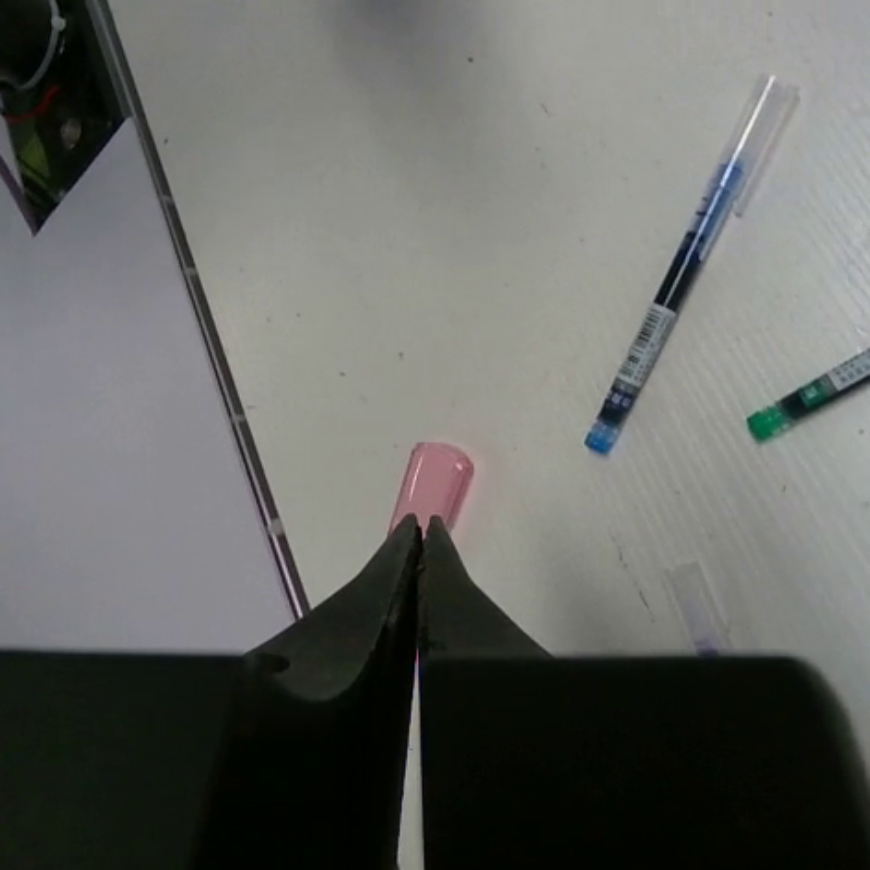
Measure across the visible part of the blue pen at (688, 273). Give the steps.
Actual size ≈ 14.2 cm
Edges: (601, 452), (781, 85)
Apparent size = sqrt((781 - 601)^2 + (452 - 85)^2) = 409 px
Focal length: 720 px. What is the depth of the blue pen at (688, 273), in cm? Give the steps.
Depth = focal length * actual size / apparent size = 720 * 14.2 / 409 = 25.0 cm
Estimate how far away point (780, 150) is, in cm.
24.6
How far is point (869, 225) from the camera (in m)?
0.23
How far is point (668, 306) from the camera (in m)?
0.26
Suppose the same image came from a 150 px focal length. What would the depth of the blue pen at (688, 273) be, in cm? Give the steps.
Depth = focal length * actual size / apparent size = 150 * 14.2 / 409 = 5.2 cm
